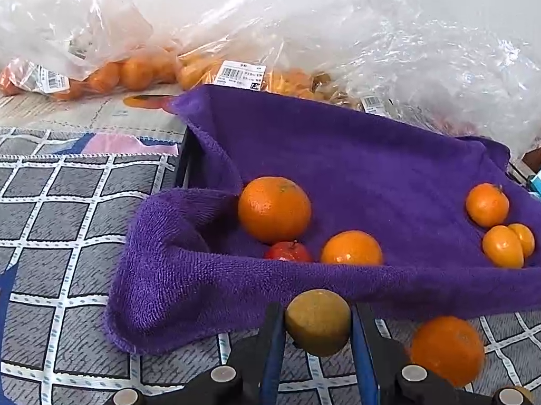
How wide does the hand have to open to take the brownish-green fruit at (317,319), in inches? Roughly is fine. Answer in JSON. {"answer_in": 1}
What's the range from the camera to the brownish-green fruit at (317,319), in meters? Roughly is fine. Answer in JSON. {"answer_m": 0.11}
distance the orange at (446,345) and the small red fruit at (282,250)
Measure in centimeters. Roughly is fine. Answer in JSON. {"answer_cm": 9}
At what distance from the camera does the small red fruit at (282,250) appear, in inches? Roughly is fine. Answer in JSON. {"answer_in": 6}
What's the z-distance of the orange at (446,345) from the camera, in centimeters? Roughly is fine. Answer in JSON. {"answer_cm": 14}
